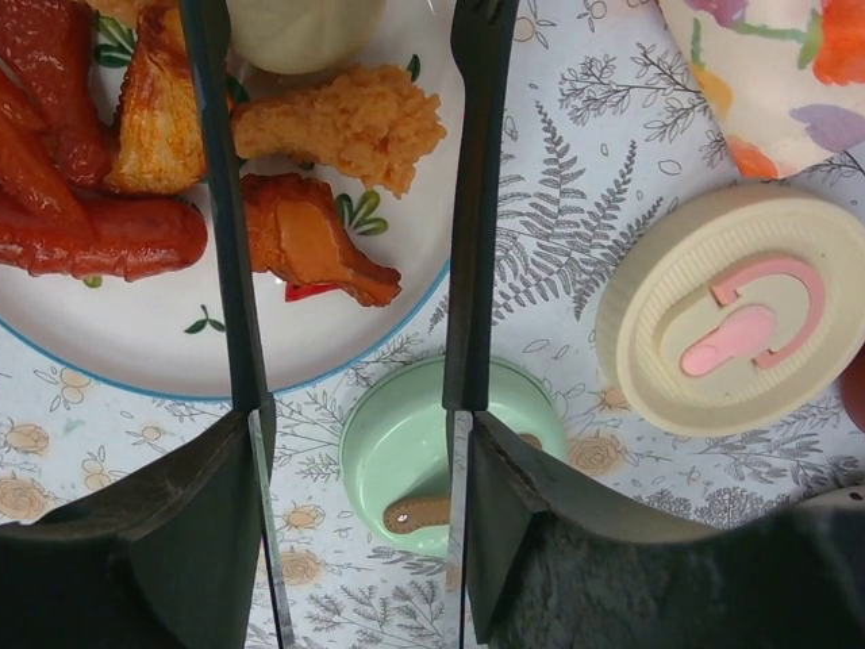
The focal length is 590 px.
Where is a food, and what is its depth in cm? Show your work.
Location: (339, 122)
Edges: (267, 98), (439, 141)
Apparent size = sqrt((439 - 267)^2 + (141 - 98)^2) = 177 px
Physical size: about 5.7 cm
Depth = focal length * physical size / apparent size = 590 * 5.7 / 177 = 19.0 cm
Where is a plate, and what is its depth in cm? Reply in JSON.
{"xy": [164, 358], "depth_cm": 24.5}
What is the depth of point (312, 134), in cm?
18.6
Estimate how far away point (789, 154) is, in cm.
20.6
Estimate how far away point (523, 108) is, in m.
0.220
